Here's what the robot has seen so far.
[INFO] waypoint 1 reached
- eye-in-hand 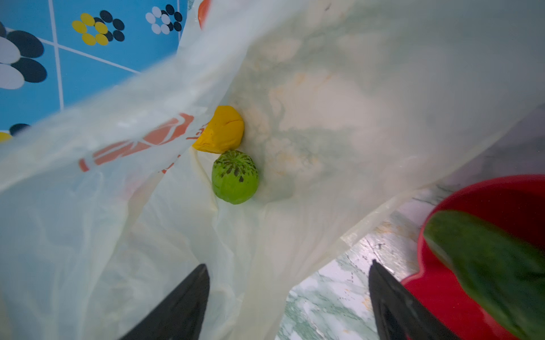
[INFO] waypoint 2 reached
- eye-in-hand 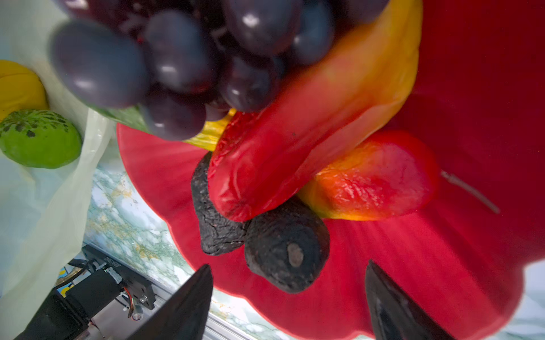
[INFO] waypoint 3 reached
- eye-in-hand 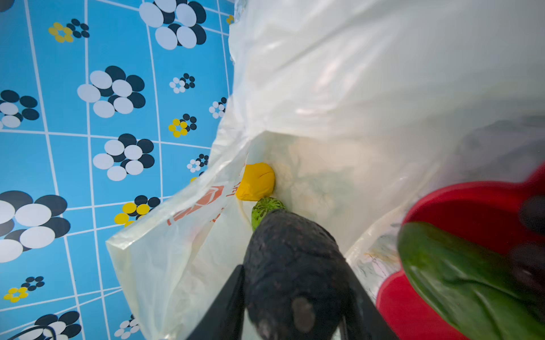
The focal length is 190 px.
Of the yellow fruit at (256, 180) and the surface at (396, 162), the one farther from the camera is the yellow fruit at (256, 180).
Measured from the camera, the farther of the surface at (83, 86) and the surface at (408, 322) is the surface at (83, 86).
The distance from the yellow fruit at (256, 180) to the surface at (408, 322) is 26 cm.
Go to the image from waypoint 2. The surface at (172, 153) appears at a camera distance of 16 cm.
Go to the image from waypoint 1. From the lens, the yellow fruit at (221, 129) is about 27 cm away.
